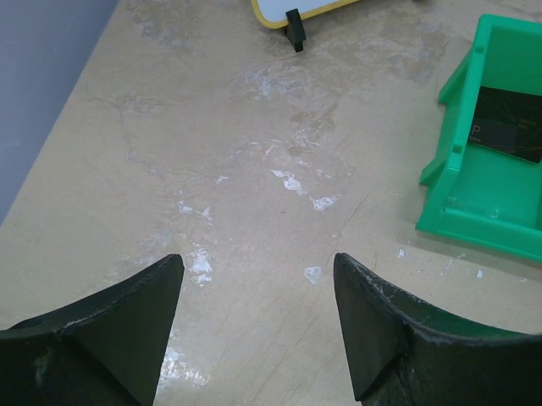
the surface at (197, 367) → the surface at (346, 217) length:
19.9 centimetres.
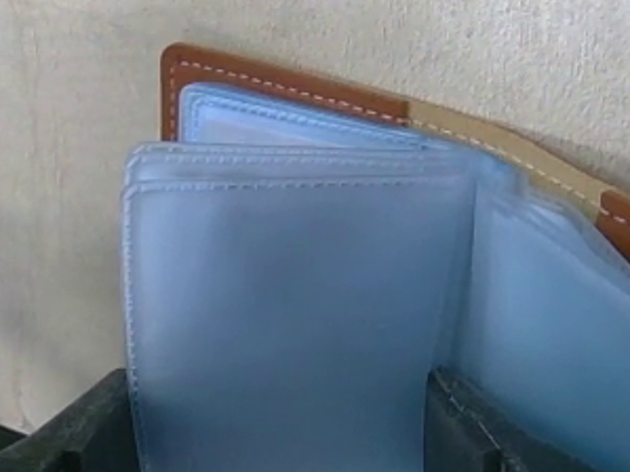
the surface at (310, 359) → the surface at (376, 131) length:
4.2 centimetres.
